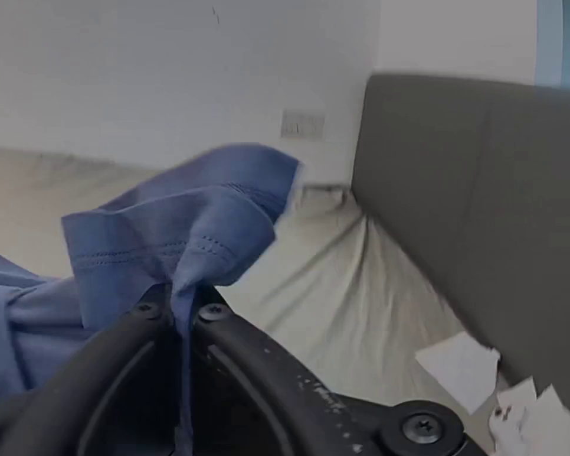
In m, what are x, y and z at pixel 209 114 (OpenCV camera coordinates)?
(-0.291, -0.447, 1.247)

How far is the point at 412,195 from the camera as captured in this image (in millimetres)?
944

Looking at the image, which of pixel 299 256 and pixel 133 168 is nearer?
pixel 299 256

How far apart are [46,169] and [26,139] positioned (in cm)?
27.3

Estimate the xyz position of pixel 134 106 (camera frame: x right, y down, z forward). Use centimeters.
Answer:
(-59.3, -47.5, 117.5)

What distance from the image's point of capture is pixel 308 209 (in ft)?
4.017

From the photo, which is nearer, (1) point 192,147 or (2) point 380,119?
(2) point 380,119

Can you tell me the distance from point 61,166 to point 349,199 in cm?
119.3

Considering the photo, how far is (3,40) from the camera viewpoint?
2.990 ft

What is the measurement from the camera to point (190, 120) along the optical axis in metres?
1.243

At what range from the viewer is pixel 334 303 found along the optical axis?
74.7cm

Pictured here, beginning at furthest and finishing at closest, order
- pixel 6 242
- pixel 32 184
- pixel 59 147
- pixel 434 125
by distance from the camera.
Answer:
1. pixel 59 147
2. pixel 32 184
3. pixel 434 125
4. pixel 6 242

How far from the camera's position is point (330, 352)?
61.2 centimetres

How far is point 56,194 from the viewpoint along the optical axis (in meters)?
0.911

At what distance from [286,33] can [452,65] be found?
66.8 cm

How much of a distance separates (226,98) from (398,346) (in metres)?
1.051

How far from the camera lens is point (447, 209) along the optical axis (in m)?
0.779

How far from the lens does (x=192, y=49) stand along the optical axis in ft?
3.679

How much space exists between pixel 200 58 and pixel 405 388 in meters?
1.229

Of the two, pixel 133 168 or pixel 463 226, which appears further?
pixel 133 168

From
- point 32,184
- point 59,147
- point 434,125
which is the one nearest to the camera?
point 434,125

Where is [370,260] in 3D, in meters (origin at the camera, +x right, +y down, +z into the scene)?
(0.244, 0.097, 0.953)

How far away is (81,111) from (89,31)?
348 millimetres
